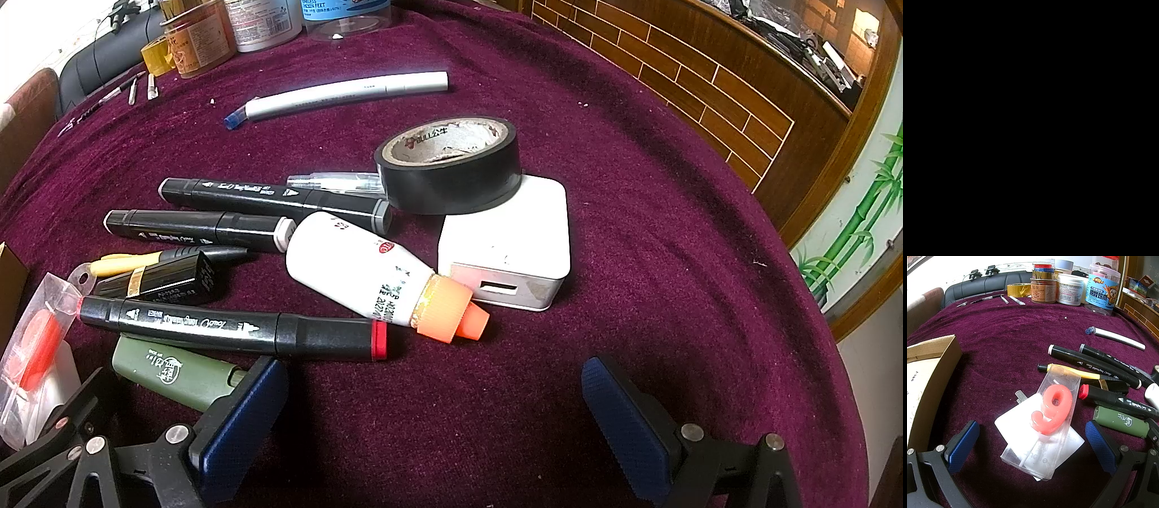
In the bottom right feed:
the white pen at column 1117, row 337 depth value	200 millimetres.
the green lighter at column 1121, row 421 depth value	97 millimetres.
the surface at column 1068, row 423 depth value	83 millimetres.
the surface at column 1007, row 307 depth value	295 millimetres.
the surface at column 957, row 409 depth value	117 millimetres.
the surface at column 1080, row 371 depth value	136 millimetres.
